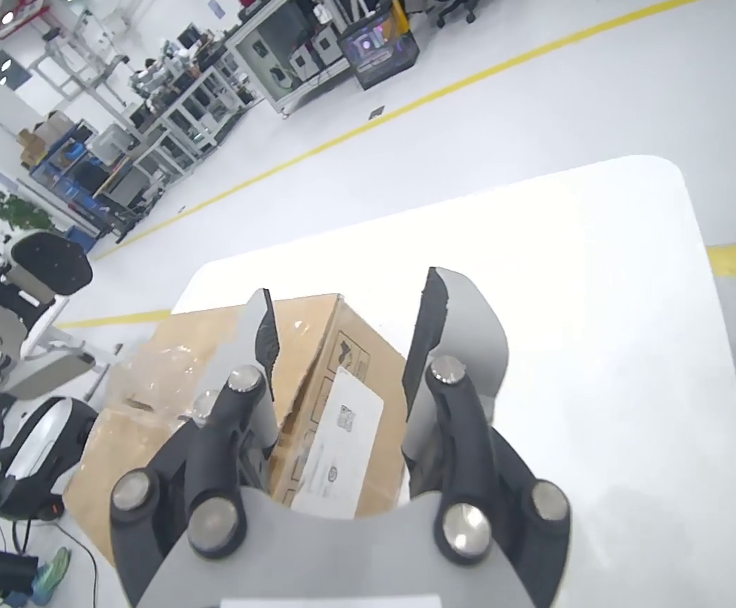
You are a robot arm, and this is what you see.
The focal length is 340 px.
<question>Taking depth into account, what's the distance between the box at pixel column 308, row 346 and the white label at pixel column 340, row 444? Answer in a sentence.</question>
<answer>Between the box at pixel column 308, row 346 and the white label at pixel column 340, row 444, the distance is 7.7 centimetres.</answer>
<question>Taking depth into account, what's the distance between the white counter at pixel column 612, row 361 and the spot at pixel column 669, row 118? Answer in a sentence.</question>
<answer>Between the white counter at pixel column 612, row 361 and the spot at pixel column 669, row 118, the distance is 134.1 centimetres.</answer>
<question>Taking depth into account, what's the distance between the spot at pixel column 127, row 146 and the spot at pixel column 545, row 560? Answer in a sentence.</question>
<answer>Between the spot at pixel column 127, row 146 and the spot at pixel column 545, row 560, the distance is 652.1 centimetres.</answer>
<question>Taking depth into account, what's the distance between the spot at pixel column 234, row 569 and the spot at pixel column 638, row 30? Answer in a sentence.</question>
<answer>Between the spot at pixel column 234, row 569 and the spot at pixel column 638, row 30, the distance is 223.0 centimetres.</answer>
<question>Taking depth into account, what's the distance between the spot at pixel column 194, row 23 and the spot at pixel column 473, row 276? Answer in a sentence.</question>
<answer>Between the spot at pixel column 194, row 23 and the spot at pixel column 473, row 276, the distance is 681.1 centimetres.</answer>
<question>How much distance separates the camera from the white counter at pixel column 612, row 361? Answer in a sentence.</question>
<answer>From the viewpoint of this photo, the white counter at pixel column 612, row 361 is 28.7 centimetres away.</answer>
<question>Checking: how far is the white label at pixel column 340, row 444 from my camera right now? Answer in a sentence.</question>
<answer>The depth of the white label at pixel column 340, row 444 is 24.9 centimetres.</answer>
